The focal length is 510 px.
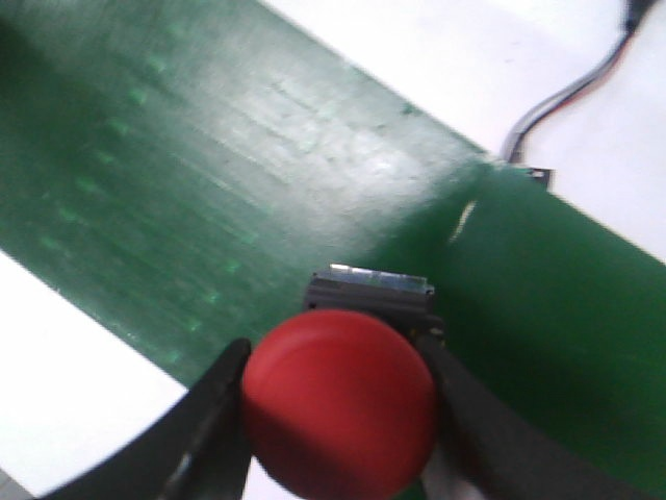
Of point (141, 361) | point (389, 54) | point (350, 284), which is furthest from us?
point (141, 361)

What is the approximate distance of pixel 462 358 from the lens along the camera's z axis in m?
0.20

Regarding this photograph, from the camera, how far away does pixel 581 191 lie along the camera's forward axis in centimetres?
25.3

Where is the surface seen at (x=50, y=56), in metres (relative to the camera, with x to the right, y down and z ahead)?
(-0.119, -0.077, 0.220)

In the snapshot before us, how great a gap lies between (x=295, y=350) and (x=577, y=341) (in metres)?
0.14

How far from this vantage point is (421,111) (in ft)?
0.65

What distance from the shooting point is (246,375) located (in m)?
0.10

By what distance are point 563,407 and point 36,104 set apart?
24.7 cm

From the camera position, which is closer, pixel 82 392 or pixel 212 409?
pixel 212 409

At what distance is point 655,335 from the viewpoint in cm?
18.9

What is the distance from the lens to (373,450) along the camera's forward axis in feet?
0.28

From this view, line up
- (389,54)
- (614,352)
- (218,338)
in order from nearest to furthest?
1. (614,352)
2. (218,338)
3. (389,54)

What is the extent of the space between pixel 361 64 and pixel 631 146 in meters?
0.14

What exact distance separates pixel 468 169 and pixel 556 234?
0.132 ft

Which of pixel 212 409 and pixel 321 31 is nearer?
pixel 212 409

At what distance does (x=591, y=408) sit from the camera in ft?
0.64

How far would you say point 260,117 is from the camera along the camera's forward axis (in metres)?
0.21

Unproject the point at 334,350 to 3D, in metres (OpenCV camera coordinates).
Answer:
(0.001, 0.019, 0.089)

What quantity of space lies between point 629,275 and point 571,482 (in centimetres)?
15.0

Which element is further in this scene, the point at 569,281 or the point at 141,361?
the point at 141,361

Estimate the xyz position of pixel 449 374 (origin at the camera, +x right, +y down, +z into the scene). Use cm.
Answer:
(2.2, 2.5, 9.4)

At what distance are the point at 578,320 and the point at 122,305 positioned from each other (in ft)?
0.60

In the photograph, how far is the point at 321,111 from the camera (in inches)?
8.00
